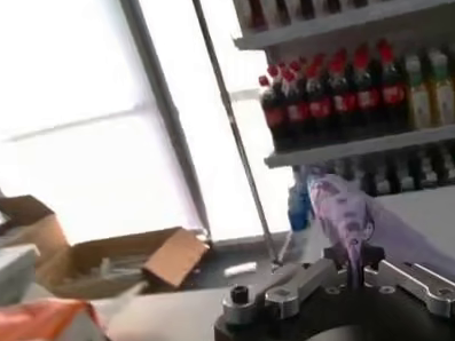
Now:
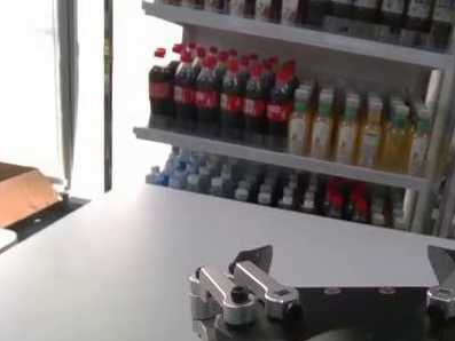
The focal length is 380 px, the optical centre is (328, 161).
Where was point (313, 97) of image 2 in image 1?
[423, 65]
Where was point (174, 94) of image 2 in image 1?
[290, 114]
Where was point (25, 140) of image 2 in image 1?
[162, 205]
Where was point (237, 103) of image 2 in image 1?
[352, 100]
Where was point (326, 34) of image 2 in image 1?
out of view
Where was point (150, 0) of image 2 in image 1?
[239, 35]
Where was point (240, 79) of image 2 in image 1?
[346, 75]
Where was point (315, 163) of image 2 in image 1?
[447, 129]
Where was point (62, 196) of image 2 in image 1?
[207, 243]
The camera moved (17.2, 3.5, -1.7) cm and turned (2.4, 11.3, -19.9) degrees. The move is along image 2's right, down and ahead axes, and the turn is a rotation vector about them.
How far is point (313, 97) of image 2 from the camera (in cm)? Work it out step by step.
In image 1: (423, 65)
Lens distortion: small
Without the rotation = (423, 65) rotated by (-2.4, -11.3, 19.9) degrees = (370, 108)
Disparity in x = 370 − 313 = 57 px
Pixels from centre = 370 − 328 = 42 px
Depth = (focal length × move right − pixels from centre × move ahead) / disparity = (380 × 17.2 − 42 × (-1.7)) / 57 = (6536 − (-71.4)) / 57 = 6607.4 / 57 = 115.9 cm
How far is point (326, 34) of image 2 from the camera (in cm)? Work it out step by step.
In image 1: out of view, so can't triangulate
Depth ≈ 102.8 cm
